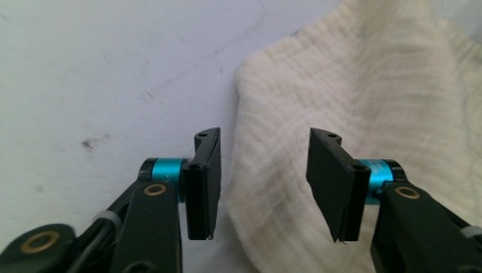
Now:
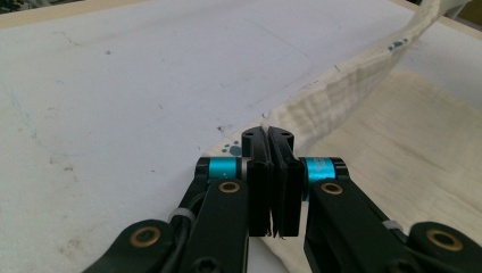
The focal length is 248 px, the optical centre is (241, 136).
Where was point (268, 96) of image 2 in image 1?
[185, 71]
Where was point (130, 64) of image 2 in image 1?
out of view
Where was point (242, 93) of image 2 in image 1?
[141, 70]
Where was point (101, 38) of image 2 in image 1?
out of view
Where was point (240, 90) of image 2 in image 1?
[138, 64]
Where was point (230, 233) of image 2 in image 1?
on the gripper
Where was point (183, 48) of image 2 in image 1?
out of view
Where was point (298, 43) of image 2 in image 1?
out of view
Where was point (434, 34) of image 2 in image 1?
out of view
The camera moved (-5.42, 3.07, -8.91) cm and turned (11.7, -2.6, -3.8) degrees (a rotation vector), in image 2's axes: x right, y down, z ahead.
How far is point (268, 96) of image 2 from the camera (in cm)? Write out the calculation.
Same point in image 1: (185, 71)
Lens distortion: small
Corrected for the turn = (185, 71) rotated by (-11.7, 2.6, 3.8) degrees = (201, 120)
Parallax in x = 201 - 268 = -67 px
Pixels from centre = 201 - 241 = -40 px
Depth = (focal length × move right - pixels from centre × move ahead) / parallax = (248 × (-5.42) - (-40) × (-8.91)) / (-67) = (-1344.16 - 356.4) / (-67) = -1700.56 / (-67) = 25.4 cm
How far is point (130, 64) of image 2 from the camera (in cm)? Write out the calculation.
Same point in image 1: out of view, so can't triangulate
Depth ≈ 25.5 cm
